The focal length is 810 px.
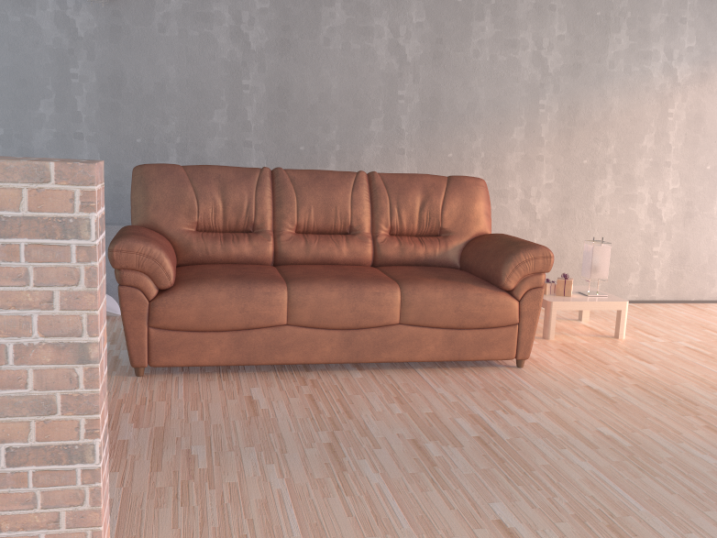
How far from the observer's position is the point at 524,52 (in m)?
5.75

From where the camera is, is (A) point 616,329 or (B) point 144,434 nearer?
(B) point 144,434

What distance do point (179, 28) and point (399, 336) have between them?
8.51 feet

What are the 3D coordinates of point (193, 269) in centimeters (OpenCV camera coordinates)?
(-84, 0, 421)

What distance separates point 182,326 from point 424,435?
130 cm

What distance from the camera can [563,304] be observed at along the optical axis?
489cm

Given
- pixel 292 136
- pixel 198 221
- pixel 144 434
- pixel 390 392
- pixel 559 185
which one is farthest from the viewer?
pixel 559 185

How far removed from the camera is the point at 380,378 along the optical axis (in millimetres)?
3963

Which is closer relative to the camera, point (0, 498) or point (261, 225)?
point (0, 498)

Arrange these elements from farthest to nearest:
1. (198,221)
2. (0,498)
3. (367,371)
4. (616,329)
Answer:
(616,329), (198,221), (367,371), (0,498)

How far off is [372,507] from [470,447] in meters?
0.66

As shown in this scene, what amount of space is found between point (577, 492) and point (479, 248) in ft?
6.65

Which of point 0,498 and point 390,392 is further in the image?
point 390,392

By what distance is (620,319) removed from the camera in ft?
16.4

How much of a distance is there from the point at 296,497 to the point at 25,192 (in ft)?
4.32

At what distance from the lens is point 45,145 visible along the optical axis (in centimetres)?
521

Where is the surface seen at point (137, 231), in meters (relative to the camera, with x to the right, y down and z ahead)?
(-1.07, -0.18, 4.01)

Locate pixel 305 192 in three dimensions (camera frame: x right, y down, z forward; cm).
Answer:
(-29, -43, 458)

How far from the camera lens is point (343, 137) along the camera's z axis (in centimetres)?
558

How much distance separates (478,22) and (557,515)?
400cm

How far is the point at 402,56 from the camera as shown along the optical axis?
5578 millimetres

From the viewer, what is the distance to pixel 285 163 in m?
5.53

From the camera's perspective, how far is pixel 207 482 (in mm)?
2693
